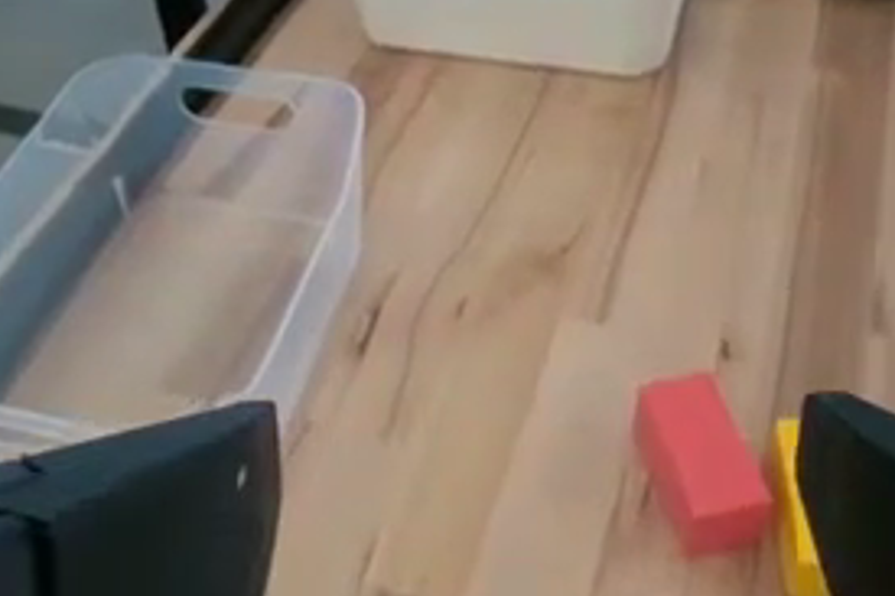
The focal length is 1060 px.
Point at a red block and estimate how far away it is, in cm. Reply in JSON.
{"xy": [704, 477], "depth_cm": 38.4}
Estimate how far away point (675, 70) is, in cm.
59.6
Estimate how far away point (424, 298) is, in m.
0.487
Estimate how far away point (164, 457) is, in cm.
8.4
